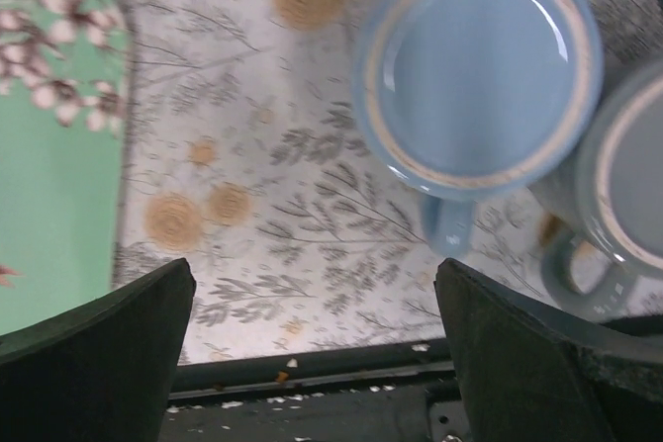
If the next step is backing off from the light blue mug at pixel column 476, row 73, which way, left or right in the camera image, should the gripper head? left
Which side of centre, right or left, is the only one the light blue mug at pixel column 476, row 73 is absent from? left
